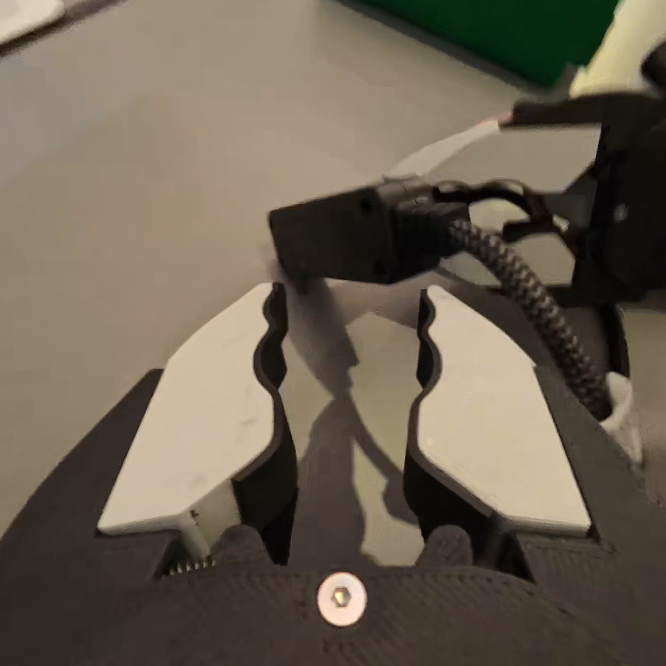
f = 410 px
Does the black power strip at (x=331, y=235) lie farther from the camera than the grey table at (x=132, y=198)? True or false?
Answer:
false
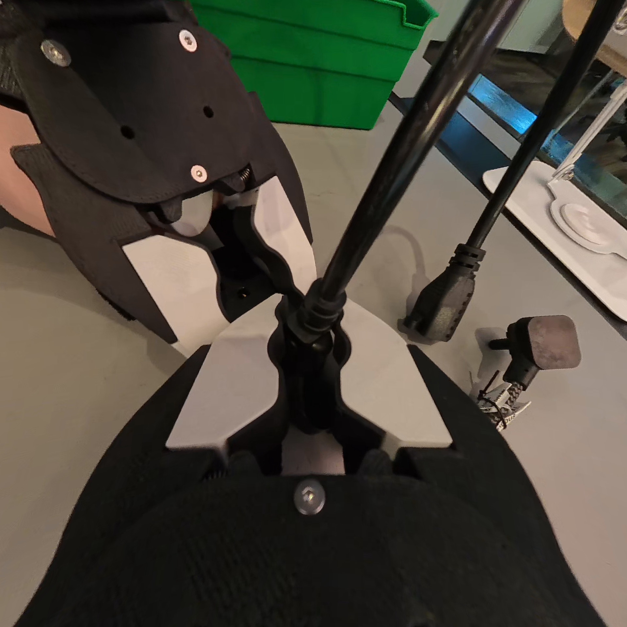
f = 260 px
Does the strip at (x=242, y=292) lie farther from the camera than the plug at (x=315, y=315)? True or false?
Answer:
true
